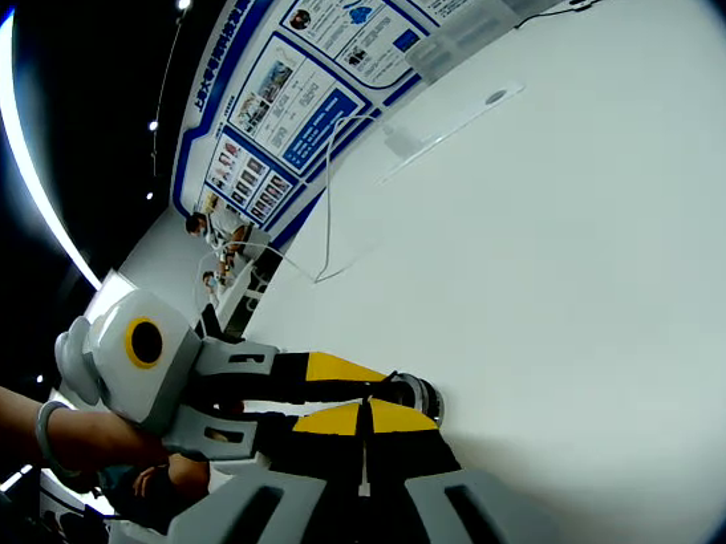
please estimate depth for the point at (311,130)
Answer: Roughly 2297 millimeters
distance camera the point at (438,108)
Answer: Roughly 511 millimeters
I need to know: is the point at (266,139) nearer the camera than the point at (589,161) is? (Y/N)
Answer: N
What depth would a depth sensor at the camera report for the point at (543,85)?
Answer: Roughly 231 millimeters
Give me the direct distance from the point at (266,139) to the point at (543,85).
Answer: Roughly 2776 millimeters
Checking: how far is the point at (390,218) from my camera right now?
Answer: Roughly 348 millimeters
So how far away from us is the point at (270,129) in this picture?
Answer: Roughly 2363 millimeters
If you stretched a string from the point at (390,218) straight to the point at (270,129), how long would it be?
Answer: Roughly 2581 millimeters
